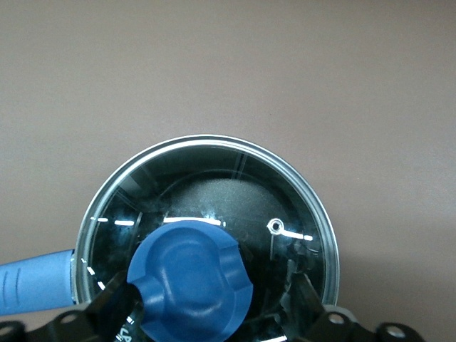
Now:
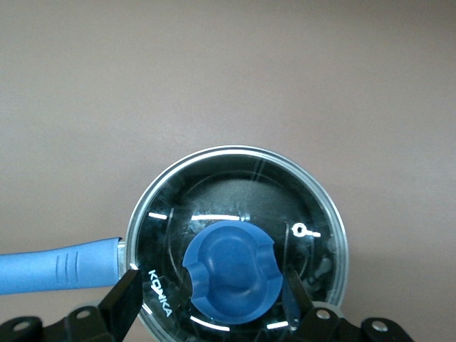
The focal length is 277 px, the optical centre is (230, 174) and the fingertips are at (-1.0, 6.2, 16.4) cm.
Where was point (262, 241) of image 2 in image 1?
[223, 243]
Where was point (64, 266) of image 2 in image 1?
[2, 287]
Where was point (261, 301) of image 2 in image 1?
[228, 318]
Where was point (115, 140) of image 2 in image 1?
[84, 141]
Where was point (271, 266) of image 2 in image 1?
[239, 273]
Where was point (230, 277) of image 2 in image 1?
[191, 291]
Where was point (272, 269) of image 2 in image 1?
[239, 277]
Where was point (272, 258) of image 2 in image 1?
[239, 263]
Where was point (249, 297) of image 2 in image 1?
[215, 314]
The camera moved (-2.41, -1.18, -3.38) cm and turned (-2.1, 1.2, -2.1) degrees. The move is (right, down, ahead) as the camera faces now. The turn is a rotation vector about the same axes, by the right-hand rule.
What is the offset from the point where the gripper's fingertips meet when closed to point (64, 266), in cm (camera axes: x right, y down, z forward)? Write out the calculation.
Same point in image 1: (2, 287)
Lens distortion: small
Without the rotation = (2, 287) rotated by (2.1, -1.2, 2.1) degrees = (-9, 269)
Disparity in x = -9 - 64 = -73 px
Pixels from centre = -9 - 230 = -239 px
Depth = (focal length * move right - pixels from centre * move ahead) / disparity = (277 * (-2.41) - (-239) * (-3.38)) / (-73) = (-667.57 - 807.82) / (-73) = -1475.39 / (-73) = 20.2 cm
Right of the camera ≈ -12.2 cm
Down from the camera ≈ 6.9 cm
Offset = (right, down, depth) - fingertips = (-12.2, 6.9, 20.2) - (-1.0, 6.2, 16.4) = (-11.2, 0.7, 3.8) cm
Between the fingers? no
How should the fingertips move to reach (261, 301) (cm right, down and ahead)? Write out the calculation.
Same point in image 1: (228, 318)
Lens distortion: small
Without the rotation = (228, 318) rotated by (2.1, -1.2, 2.1) degrees = (217, 305)
Disparity in x = 217 - 261 = -44 px
Pixels from centre = 217 - 230 = -13 px
Depth = (focal length * move right - pixels from centre * move ahead) / disparity = (277 * (-2.41) - (-13) * (-3.38)) / (-44) = (-667.57 - 43.94) / (-44) = -711.51 / (-44) = 16.2 cm
Right of the camera = (x - centre x) * depth / focal length = (261 - 230) * 16.2 / 277 = 1.8 cm
Down from the camera = (y - centre y) * depth / focal length = (301 - 174) * 16.2 / 277 = 7.4 cm
Offset = (right, down, depth) - fingertips = (1.8, 7.4, 16.2) - (-1.0, 6.2, 16.4) = (2.8, 1.2, -0.2) cm
Between the fingers? maybe
